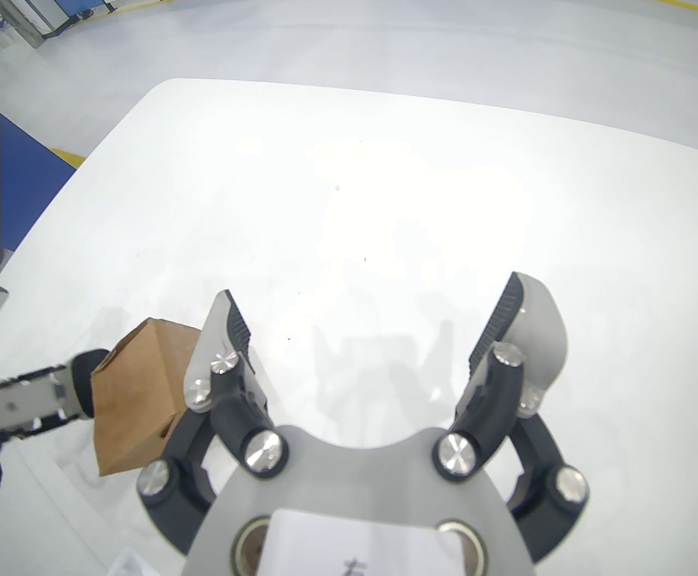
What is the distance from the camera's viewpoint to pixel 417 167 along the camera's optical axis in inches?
12.46

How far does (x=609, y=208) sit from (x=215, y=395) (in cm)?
36.3

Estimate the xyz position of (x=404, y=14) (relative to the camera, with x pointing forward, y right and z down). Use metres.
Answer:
(1.730, 0.318, -1.811)

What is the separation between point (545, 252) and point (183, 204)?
1.471 ft

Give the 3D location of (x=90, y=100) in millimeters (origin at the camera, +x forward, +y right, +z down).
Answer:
(2180, -2547, -1652)

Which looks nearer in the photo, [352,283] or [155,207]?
[352,283]

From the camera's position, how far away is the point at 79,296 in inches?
12.67

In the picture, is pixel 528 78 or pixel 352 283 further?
pixel 528 78

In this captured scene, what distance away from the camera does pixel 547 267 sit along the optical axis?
245 mm

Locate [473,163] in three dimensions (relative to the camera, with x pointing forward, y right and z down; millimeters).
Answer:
(305, 135, -130)

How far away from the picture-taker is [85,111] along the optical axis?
2.095 m

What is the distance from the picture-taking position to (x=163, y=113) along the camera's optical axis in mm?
470

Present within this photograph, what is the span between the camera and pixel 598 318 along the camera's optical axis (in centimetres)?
22.0

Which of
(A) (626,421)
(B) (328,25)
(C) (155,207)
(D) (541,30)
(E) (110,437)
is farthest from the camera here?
(B) (328,25)

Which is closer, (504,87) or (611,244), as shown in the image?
(611,244)

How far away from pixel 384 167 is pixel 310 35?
2258mm

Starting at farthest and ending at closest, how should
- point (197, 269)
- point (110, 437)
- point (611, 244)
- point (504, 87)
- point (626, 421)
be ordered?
point (504, 87), point (197, 269), point (611, 244), point (626, 421), point (110, 437)

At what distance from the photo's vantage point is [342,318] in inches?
10.06

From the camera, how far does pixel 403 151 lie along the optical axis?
12.99 inches

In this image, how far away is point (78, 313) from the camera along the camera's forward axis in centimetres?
31.0

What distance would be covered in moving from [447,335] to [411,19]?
2322 mm

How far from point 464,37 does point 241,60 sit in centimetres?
157.2

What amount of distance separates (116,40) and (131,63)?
109.3 cm
